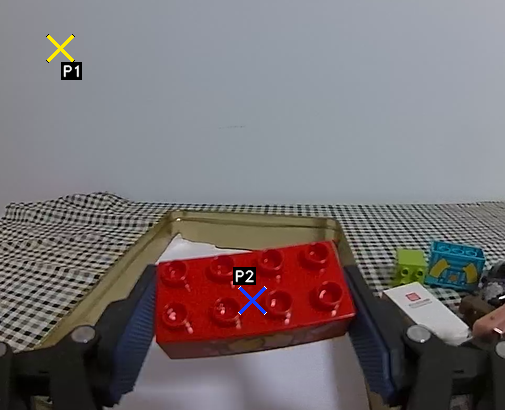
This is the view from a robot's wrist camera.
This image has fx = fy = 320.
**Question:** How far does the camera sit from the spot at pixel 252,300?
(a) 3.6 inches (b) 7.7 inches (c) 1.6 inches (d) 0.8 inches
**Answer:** a

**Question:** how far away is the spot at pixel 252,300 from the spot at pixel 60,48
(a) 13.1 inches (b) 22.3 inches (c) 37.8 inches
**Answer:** b

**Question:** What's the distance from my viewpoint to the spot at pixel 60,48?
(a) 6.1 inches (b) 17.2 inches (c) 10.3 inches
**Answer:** b

